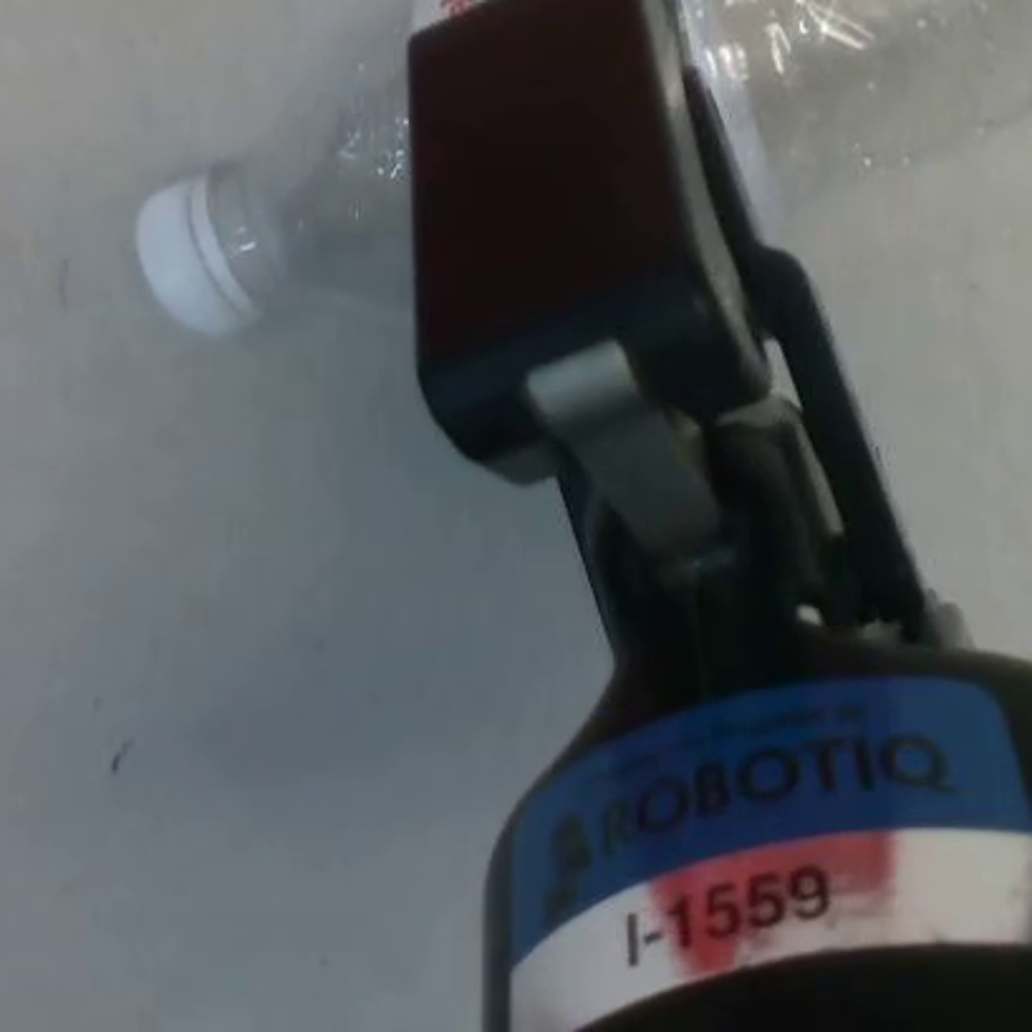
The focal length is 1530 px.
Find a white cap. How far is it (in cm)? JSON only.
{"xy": [193, 281], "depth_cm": 30.4}
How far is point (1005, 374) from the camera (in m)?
0.38
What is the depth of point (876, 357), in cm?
37.6
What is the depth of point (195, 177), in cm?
30.9
